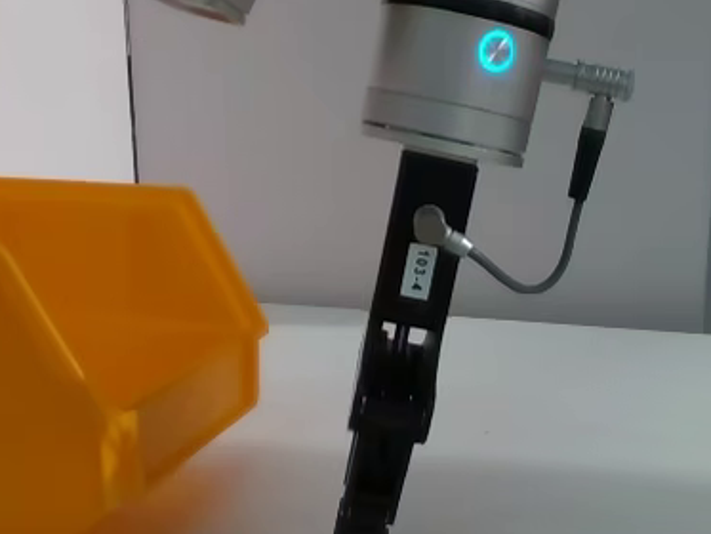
Q: distance between the surface at (79, 65) and the surface at (403, 441) in centimetres? Roughly is fine. Tell me briefly.

They're about 48 cm apart.

Estimate how far the surface at (523, 370) lies from the surface at (357, 308) in the physical scene. Use centimetres. Roughly is fine. Tell me briefly.

Looks like 20 cm.

In this picture, how far from the camera is the surface at (79, 65) in centimetres? Roughly is fine. Tell me briefly.

77 cm or so.

Which lies at a shorter distance from the camera: the surface at (403, 441) or the surface at (357, 102)? Tell me briefly.

Closer: the surface at (403, 441)

